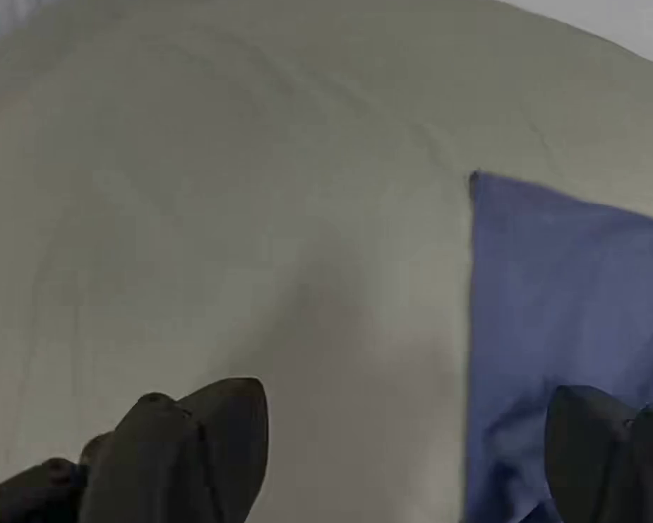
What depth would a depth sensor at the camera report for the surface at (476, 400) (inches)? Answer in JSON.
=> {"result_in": 8.4}
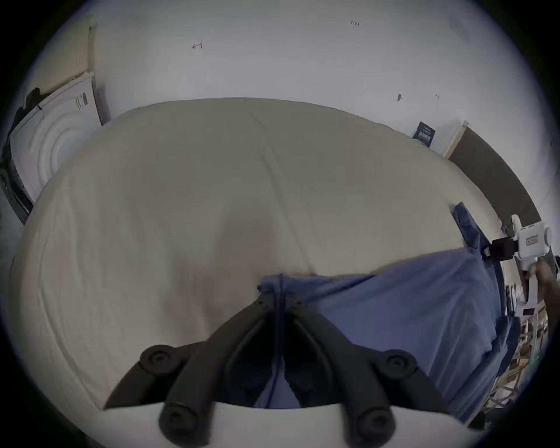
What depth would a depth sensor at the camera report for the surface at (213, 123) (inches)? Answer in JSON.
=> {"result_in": 12.4}
